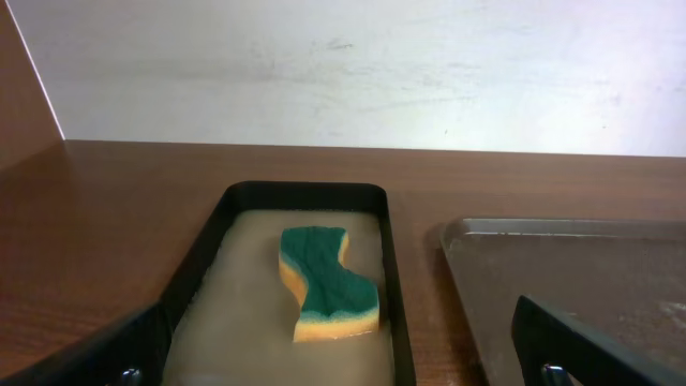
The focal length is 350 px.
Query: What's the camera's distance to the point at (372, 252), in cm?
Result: In camera coordinates, the point at (372, 252) has a depth of 37.4 cm.
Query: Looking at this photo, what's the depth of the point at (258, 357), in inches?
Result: Seen from the camera, the point at (258, 357) lies at a depth of 10.5 in.
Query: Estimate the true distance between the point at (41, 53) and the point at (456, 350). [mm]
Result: The distance of the point at (41, 53) from the point at (456, 350) is about 747 mm.
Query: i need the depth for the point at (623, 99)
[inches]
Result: Looking through the camera, the point at (623, 99) is about 22.3 in away.
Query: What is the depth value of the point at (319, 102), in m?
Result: The depth of the point at (319, 102) is 0.589 m.
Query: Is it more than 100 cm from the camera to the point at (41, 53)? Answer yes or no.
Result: no
